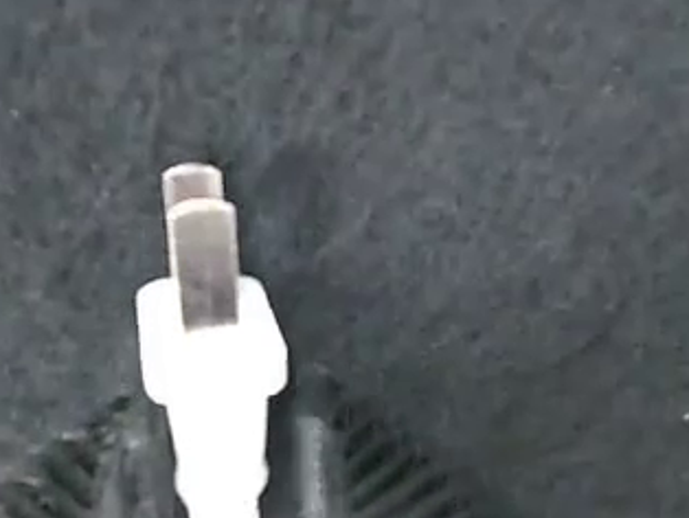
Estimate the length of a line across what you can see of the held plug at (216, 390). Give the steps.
True span: about 1.4 cm
Opposite edges: (163, 406), (287, 369)
Apparent span = sqrt((287 - 163)^2 + (406 - 369)^2) = 129 px
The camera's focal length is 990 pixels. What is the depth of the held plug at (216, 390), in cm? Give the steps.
Depth = focal length * true span / apparent span = 990 * 1.4 / 129 = 10.7 cm
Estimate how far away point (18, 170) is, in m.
0.113
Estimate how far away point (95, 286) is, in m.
0.117
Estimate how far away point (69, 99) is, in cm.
11.0
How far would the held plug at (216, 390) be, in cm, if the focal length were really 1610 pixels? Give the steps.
Depth = focal length * true span / apparent span = 1610 * 1.4 / 129 = 17.5 cm
